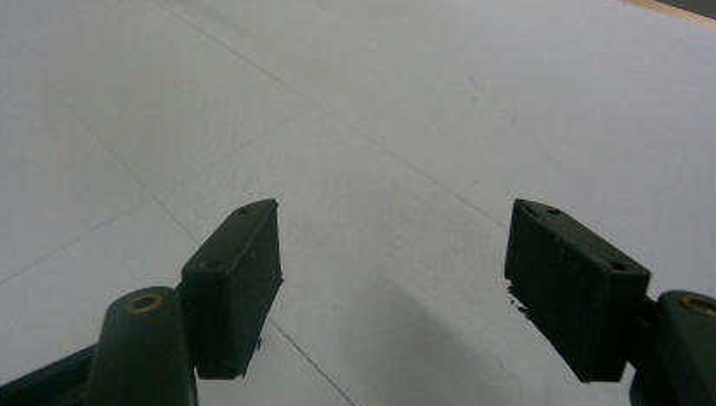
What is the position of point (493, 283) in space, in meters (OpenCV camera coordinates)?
(0.051, 0.031, 0.143)

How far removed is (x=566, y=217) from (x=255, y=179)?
0.410 ft

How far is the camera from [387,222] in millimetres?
158

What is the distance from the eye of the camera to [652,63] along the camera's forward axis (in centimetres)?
26.0

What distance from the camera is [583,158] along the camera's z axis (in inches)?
7.58

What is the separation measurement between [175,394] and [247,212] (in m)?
0.046

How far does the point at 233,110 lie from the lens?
197mm

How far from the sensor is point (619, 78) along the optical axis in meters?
0.244

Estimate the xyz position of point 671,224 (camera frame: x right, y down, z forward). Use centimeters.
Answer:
(14.2, 1.0, 16.8)

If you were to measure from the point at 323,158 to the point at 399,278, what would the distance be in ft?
0.229

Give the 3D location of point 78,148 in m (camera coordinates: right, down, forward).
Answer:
(-0.128, -0.025, 0.172)

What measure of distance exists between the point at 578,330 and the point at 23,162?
215mm

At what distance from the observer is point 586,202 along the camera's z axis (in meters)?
0.173

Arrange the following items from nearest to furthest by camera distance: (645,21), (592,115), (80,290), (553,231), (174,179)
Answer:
(553,231) < (80,290) < (174,179) < (592,115) < (645,21)

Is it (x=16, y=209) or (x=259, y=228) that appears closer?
(x=259, y=228)

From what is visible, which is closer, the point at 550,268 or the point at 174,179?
the point at 550,268

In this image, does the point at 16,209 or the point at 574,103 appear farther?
the point at 574,103

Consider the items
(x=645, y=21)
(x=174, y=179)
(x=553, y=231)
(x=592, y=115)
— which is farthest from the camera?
(x=645, y=21)

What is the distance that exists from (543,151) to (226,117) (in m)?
0.164

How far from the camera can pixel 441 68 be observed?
23.7cm

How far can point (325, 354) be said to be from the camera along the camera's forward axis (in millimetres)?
122

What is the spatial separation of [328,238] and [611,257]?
3.97 inches

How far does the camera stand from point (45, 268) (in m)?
0.134
